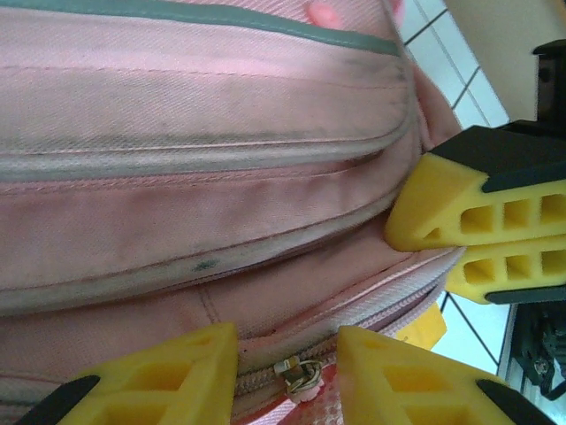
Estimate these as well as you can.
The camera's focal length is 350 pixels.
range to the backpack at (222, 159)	11cm
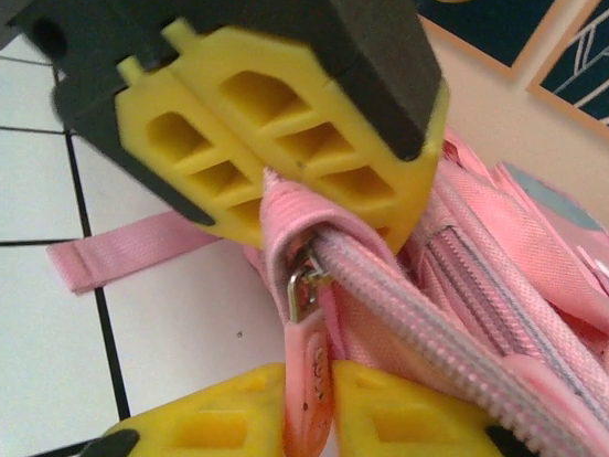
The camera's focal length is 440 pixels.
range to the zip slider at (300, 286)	8cm
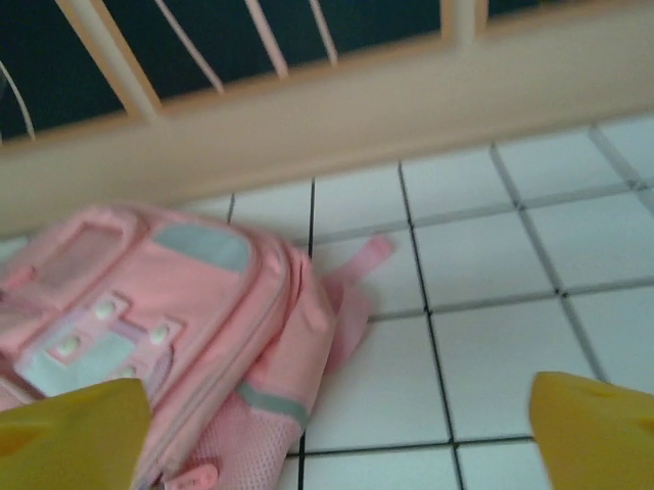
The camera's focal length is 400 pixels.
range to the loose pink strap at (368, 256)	37cm
